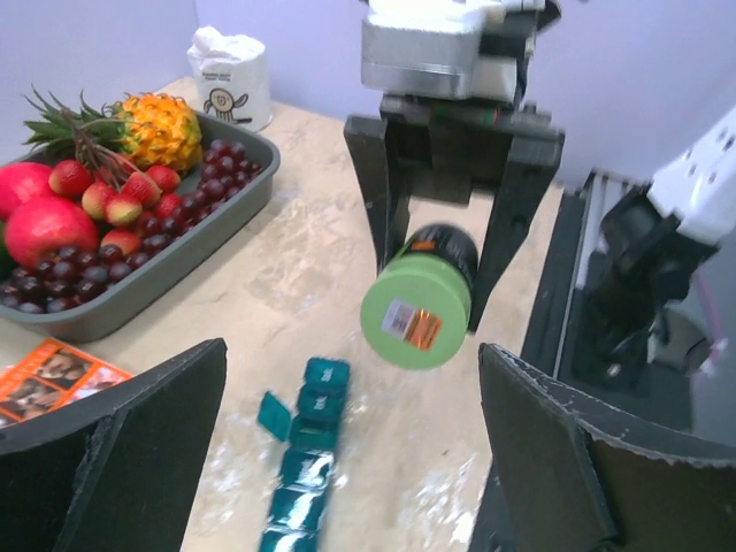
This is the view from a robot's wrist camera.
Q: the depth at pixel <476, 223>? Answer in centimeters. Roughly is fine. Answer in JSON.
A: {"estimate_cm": 60}
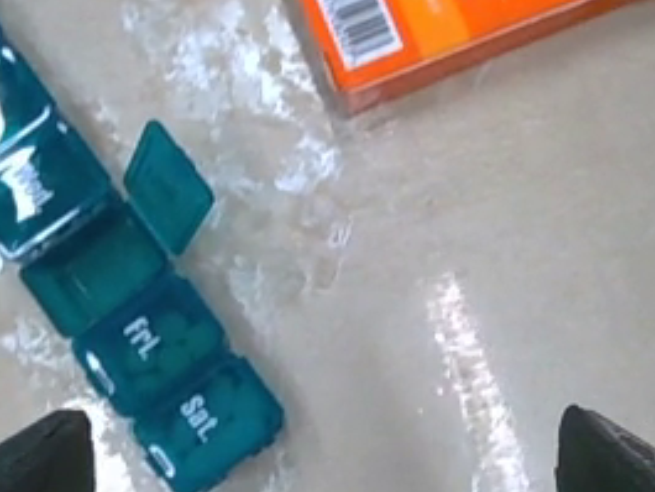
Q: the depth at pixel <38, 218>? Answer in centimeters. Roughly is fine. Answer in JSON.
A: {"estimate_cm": 29}
